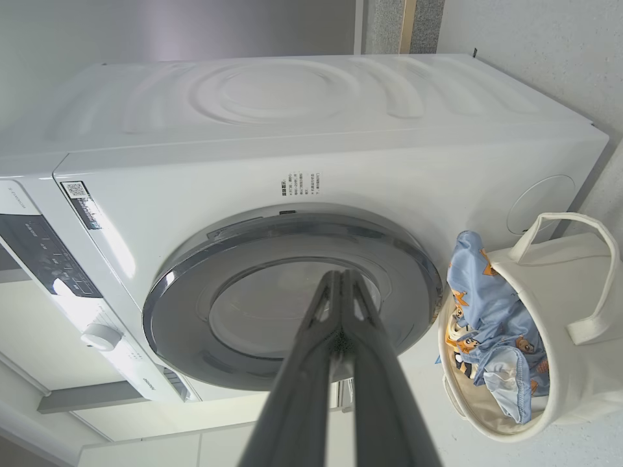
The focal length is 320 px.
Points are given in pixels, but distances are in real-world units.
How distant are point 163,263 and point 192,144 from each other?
0.179 meters

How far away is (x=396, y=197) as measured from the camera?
1.385 ft

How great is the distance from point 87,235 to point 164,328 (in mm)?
179

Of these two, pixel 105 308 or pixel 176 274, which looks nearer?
pixel 176 274

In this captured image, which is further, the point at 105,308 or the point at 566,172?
the point at 105,308

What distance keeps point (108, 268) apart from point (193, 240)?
5.38 inches

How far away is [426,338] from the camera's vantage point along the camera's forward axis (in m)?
0.694

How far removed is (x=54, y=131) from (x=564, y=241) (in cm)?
70.6

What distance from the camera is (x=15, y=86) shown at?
113.5cm

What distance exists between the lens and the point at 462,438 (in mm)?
1011

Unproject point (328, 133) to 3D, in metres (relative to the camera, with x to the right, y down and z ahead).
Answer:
(0.021, -0.126, 0.403)

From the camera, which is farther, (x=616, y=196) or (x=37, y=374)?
(x=37, y=374)

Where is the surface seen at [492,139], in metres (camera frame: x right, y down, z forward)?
(0.232, -0.120, 0.388)

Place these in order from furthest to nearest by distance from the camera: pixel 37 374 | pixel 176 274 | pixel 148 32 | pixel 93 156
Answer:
pixel 37 374 > pixel 148 32 > pixel 176 274 > pixel 93 156

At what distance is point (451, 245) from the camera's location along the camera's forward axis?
49.6 centimetres

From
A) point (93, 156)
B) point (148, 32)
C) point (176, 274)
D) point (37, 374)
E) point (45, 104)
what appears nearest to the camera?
point (93, 156)

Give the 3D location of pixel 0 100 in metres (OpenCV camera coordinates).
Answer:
(-1.075, -0.462, 1.152)

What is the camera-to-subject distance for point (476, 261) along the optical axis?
408 mm

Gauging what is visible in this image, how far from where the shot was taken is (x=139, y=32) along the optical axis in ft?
3.548

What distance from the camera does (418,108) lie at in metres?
0.460

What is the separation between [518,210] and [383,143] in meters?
0.254

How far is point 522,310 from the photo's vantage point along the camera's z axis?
450 mm

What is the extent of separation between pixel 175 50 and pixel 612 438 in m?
1.514
